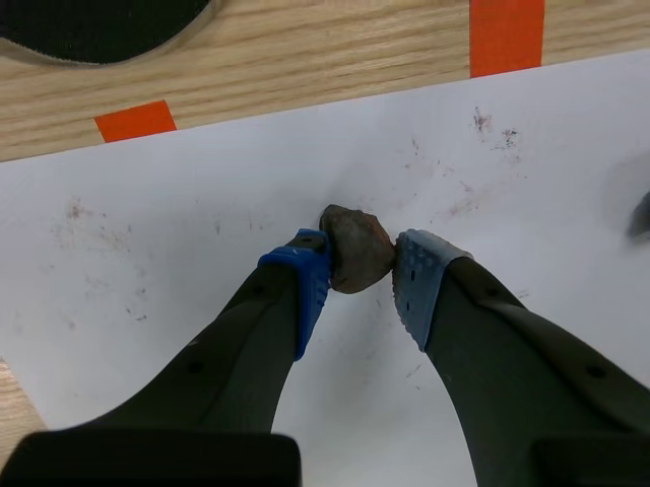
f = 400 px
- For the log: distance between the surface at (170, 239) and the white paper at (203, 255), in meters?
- 0.011 m
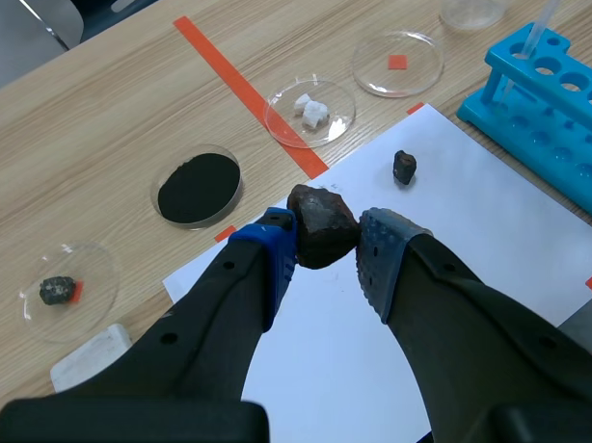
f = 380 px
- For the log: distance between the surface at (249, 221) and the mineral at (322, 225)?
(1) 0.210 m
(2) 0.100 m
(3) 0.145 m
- (1) 0.210 m
